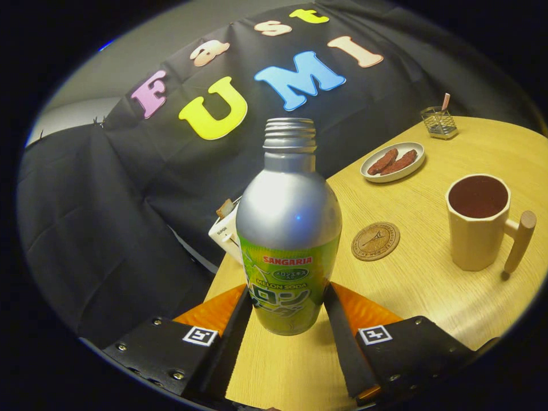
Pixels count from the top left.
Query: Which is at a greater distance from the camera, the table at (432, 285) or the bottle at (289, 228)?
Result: the table
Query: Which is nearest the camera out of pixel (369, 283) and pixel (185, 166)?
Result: pixel (369, 283)
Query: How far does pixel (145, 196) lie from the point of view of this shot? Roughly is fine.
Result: 84 cm
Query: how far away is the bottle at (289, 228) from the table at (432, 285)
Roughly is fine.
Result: 22 cm
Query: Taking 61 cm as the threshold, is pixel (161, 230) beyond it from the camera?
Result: yep
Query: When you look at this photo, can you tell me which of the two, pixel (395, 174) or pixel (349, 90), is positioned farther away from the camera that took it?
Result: pixel (349, 90)
